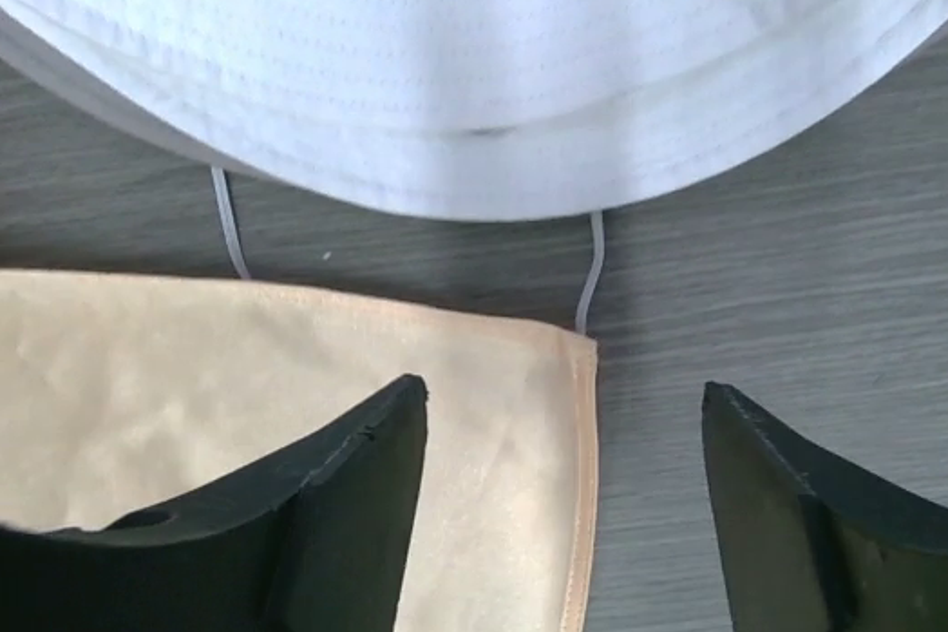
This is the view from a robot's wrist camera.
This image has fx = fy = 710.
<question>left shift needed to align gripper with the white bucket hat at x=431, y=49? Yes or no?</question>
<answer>yes</answer>
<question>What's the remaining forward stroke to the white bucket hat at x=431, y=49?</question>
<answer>9.4 cm</answer>
